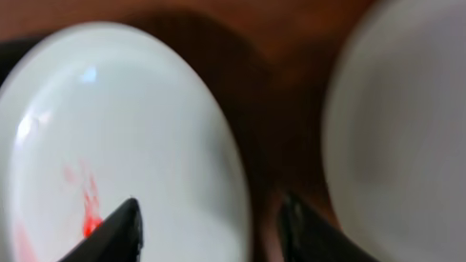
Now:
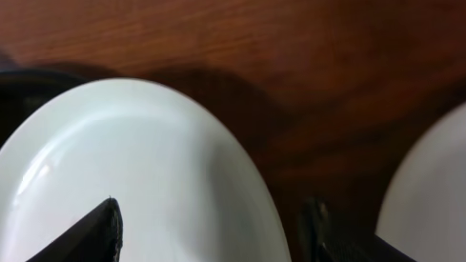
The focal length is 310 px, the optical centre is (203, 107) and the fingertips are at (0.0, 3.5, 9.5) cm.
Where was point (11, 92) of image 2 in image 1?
out of view
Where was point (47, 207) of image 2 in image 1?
[42, 160]
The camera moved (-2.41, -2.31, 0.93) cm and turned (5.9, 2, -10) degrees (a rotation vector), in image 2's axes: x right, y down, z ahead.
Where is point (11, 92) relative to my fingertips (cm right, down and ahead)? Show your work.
Same point in image 1: out of view, so can't triangulate
Estimated depth ≈ 21.8 cm
Right of the camera = (x - centre x) × depth / focal length = (11 - 203) × 21.8 / 310 = -13.5 cm
Down from the camera = (y - centre y) × depth / focal length = (92 - 107) × 21.8 / 310 = -1.1 cm
Offset = (right, down, depth) - fingertips = (-13.5, -1.1, 21.8) - (0.0, 3.5, 9.5) = (-13.5, -4.6, 12.3) cm
Between the fingers? no
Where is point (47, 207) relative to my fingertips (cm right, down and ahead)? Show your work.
Same point in image 1: (42, 160)
Lens distortion: small
Without the rotation = (42, 160) rotated by (-5.9, -2, 10) degrees = (15, 164)
Disparity in y = 164 - 207 = -43 px
Pixels from centre = 164 - 107 = 57 px
Depth = (focal length × move down - pixels from centre × move ahead) / disparity = (310 × (-2.31) - 57 × 0.93) / (-43) = (-716.1 - 53.01) / (-43) = -769.11 / (-43) = 17.9 cm
Right of the camera = (x - centre x) × depth / focal length = (47 - 203) × 17.9 / 310 = -9.0 cm
Down from the camera = (y - centre y) × depth / focal length = (207 - 107) × 17.9 / 310 = 5.8 cm
Offset = (right, down, depth) - fingertips = (-9.0, 5.8, 17.9) - (0.0, 3.5, 9.5) = (-9.0, 2.3, 8.4) cm
Between the fingers? no
